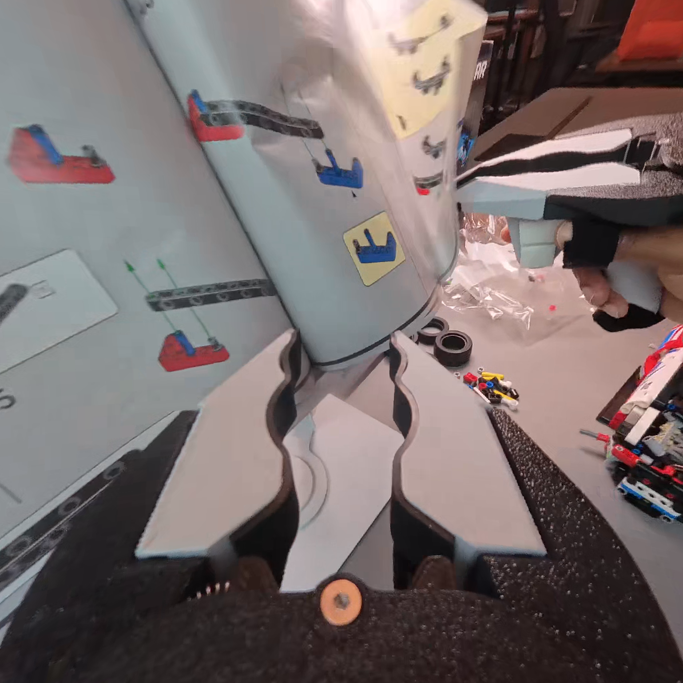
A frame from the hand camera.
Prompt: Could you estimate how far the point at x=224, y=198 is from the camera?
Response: 15.7 cm

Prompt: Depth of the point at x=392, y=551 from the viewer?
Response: 26.9 cm

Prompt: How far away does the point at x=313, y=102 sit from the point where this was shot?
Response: 16.9 cm

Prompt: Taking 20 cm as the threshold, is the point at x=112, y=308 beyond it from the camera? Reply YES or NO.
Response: NO

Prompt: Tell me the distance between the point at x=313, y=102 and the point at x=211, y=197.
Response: 6.4 cm

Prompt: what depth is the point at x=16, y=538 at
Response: 11.5 cm

